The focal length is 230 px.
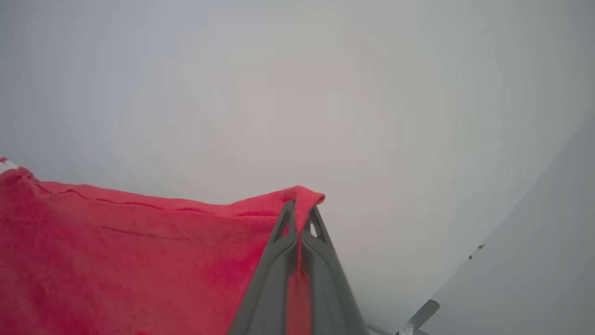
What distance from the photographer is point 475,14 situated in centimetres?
26.6

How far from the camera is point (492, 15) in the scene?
261 millimetres

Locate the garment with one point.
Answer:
(139, 256)

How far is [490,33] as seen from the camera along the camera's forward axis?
0.273m
